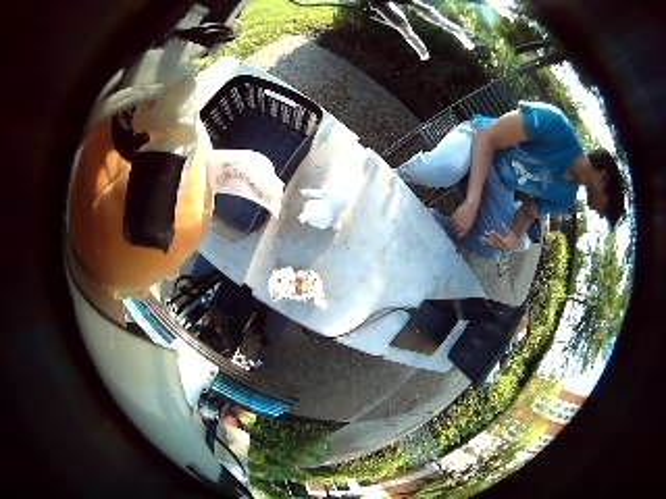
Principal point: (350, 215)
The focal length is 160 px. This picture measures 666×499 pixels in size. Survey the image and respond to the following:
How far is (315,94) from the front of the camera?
87.1 cm

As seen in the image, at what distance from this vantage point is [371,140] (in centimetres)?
100.2

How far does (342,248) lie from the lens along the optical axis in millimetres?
472

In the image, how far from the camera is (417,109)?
1.05 m

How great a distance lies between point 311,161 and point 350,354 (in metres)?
1.38

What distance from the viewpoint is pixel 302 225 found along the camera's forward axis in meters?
0.44

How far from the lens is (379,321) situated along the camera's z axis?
530mm

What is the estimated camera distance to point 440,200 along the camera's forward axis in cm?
127.8

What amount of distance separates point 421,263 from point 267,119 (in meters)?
0.72

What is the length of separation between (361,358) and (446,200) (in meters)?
1.59

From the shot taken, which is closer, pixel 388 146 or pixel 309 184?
pixel 309 184

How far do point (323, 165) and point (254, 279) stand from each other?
399 mm

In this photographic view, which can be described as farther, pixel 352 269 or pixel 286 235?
pixel 352 269

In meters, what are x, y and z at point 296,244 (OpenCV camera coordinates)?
(-0.146, 0.044, 0.437)

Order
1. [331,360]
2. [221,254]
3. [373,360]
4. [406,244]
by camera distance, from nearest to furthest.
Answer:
[221,254], [406,244], [331,360], [373,360]

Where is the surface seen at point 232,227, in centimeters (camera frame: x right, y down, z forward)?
(-30.4, -0.3, 35.5)

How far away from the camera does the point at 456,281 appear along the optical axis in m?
0.63

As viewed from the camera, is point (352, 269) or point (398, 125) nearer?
point (352, 269)

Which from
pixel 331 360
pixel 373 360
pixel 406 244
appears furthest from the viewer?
pixel 373 360

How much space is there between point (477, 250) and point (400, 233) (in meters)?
0.52

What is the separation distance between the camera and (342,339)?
50.2 cm

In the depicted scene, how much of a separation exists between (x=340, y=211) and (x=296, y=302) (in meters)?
0.31

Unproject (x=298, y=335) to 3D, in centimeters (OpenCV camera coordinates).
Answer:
(-35.1, 76.4, 96.1)
